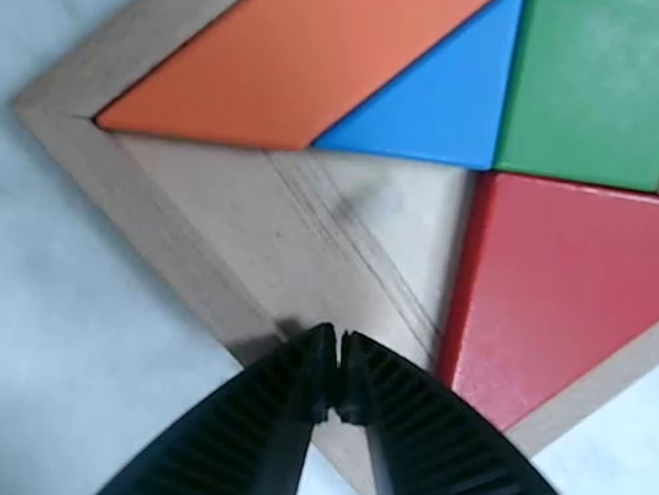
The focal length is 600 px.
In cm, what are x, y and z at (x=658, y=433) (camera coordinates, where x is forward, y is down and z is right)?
(14.4, 4.6, 8.2)

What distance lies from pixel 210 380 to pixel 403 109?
6.8 cm

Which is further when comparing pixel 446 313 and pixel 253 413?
pixel 446 313

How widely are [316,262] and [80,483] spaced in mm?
68

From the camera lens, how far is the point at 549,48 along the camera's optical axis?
0.383 feet

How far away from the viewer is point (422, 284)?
129 mm

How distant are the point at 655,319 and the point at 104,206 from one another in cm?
12.0

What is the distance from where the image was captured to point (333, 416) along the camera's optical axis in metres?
0.133

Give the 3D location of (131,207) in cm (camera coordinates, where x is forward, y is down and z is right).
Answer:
(11.7, -0.8, -3.8)

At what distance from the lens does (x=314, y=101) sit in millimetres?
114

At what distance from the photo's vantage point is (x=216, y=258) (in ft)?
0.400

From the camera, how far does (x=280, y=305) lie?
4.98 inches

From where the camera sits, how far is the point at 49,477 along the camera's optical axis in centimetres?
12.7

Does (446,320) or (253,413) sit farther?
(446,320)

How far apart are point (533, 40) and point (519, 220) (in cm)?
3.5

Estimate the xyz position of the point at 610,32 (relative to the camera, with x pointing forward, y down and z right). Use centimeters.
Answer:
(11.7, -4.3, 5.6)

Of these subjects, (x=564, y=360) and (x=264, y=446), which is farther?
(x=564, y=360)

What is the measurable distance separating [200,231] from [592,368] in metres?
0.092

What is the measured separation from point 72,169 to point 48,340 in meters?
0.034

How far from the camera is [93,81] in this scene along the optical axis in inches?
4.38

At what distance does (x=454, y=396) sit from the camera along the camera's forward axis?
0.332ft
